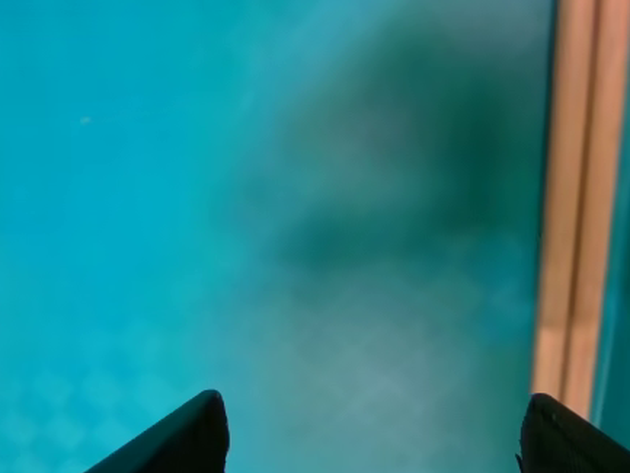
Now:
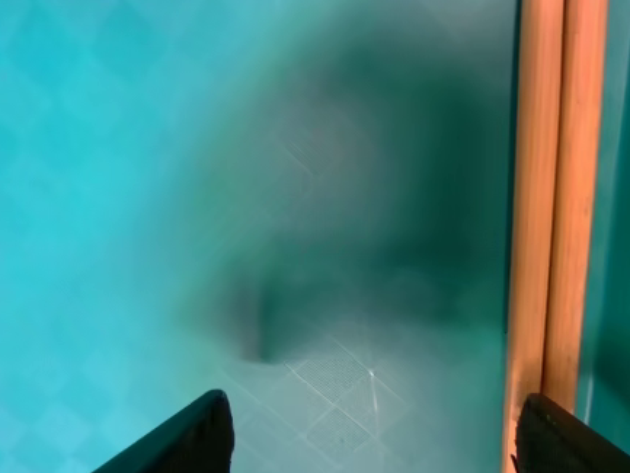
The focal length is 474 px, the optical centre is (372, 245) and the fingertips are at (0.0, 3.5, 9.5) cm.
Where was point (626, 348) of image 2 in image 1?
out of view
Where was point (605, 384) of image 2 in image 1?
[629, 304]
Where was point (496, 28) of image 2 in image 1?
out of view
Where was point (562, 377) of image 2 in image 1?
[588, 305]
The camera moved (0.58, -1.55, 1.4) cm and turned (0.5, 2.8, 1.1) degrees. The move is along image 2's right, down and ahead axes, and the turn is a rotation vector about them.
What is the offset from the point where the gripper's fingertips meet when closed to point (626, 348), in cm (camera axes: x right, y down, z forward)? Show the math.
Match in image 1: out of view, so can't triangulate
Depth by eye ≈ 9.3 cm
Right of the camera = (x - centre x) × depth / focal length = (626 - 372) × 9.3 / 474 = 5.0 cm
Down from the camera = (y - centre y) × depth / focal length = (348 - 245) × 9.3 / 474 = 2.0 cm
From the fingertips = (right, down, depth) - fingertips = (5.0, 2.0, 9.3) - (0.0, 3.5, 9.5) = (5.0, -1.5, -0.2) cm
Between the fingers? no
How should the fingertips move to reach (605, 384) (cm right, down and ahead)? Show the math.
Match in image 1: (629, 304)
Lens distortion: small
Corrected for the turn = (629, 304) rotated by (-0.5, -2.8, -1.1) degrees = (601, 302)
Parallax in y = 302 - 384 = -82 px
Pixels from centre = 302 - 245 = 57 px
Depth = (focal length × move down - pixels from centre × move ahead) / parallax = (474 × (-1.55) - 57 × 1.4) / (-82) = (-734.7 - 79.8) / (-82) = -814.5 / (-82) = 9.9 cm
Right of the camera = (x - centre x) × depth / focal length = (605 - 372) × 9.9 / 474 = 4.9 cm
Down from the camera = (y - centre y) × depth / focal length = (384 - 245) × 9.9 / 474 = 2.9 cm
From the fingertips = (right, down, depth) - fingertips = (4.9, 2.9, 9.9) - (0.0, 3.5, 9.5) = (4.9, -0.6, 0.4) cm
Between the fingers? maybe
